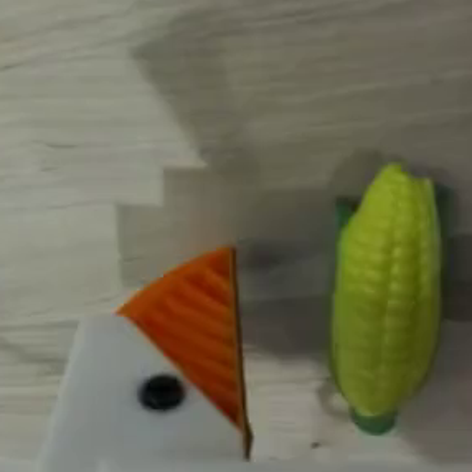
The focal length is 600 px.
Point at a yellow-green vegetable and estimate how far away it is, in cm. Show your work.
Pixel: (387, 279)
Edges: (334, 295), (440, 298)
Span in pixels = √((440 − 334)² + (298 − 295)²) = 106 px
Physical span ≈ 3.1 cm
Depth = focal length × physical span ÷ span in pixels = 600 × 3.1 ÷ 106 = 17.5 cm
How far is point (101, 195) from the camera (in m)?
0.196
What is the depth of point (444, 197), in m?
0.188
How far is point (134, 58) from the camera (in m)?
0.172
